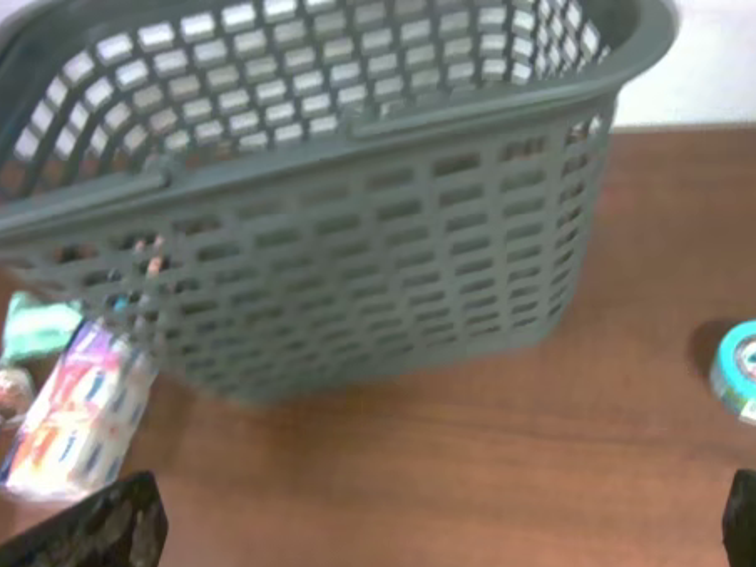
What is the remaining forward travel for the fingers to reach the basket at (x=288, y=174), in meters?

0.190 m forward.

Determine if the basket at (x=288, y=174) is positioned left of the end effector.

Yep

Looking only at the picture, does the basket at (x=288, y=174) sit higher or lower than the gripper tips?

Higher.

